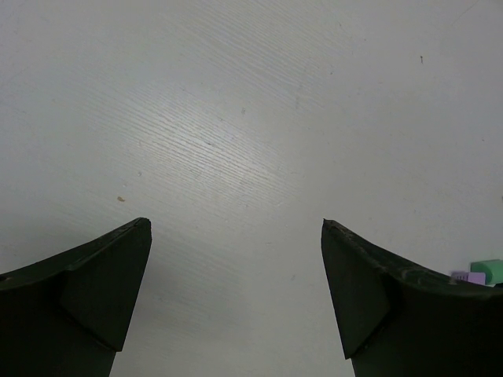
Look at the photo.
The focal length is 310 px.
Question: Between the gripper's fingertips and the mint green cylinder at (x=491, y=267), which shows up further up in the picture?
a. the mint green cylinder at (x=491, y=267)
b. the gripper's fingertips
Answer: b.

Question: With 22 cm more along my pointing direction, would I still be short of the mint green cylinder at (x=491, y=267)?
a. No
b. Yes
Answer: a.

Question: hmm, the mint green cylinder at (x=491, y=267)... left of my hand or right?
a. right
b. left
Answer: a.

